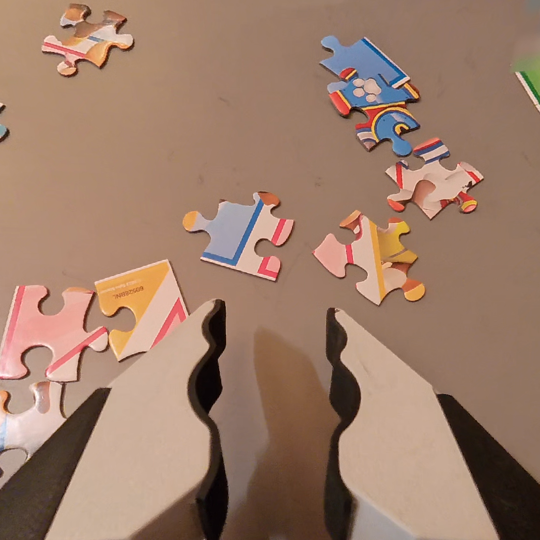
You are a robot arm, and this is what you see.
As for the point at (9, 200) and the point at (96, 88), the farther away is the point at (96, 88).
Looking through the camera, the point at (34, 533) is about 6 cm away.
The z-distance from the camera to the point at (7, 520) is 6 cm.
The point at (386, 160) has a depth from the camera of 22 cm.
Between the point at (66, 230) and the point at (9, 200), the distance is 3 cm.
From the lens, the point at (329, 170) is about 21 cm away.
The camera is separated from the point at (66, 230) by 19 cm.
